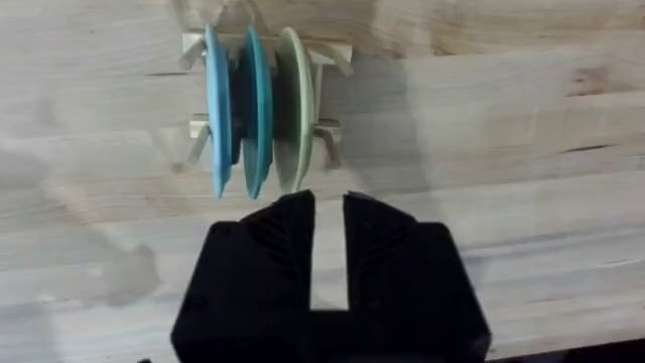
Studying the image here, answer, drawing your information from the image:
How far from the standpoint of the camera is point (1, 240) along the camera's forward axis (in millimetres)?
347

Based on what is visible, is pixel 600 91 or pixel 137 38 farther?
pixel 600 91

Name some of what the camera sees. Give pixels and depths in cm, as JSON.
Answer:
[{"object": "dish rack", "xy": [328, 132], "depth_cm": 32.0}]

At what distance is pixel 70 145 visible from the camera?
0.310 meters

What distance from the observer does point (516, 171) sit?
0.381 meters

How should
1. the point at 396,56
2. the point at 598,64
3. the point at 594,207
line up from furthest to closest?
the point at 594,207 → the point at 598,64 → the point at 396,56

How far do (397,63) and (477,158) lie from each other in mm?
132

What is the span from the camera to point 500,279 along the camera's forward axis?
18.10 inches

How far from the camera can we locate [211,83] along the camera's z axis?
194 millimetres

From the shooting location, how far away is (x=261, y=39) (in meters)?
0.284

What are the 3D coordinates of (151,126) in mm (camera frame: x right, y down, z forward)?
(-148, -42, 311)

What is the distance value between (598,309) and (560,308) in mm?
61

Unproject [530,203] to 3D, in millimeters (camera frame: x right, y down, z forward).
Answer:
(224, 30, 404)

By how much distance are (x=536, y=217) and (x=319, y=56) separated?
309mm

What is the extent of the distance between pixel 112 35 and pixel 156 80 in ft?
0.137

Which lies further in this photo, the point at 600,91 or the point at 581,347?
the point at 581,347

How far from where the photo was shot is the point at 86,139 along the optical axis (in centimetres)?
31.0

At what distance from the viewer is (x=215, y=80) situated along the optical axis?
0.192 metres
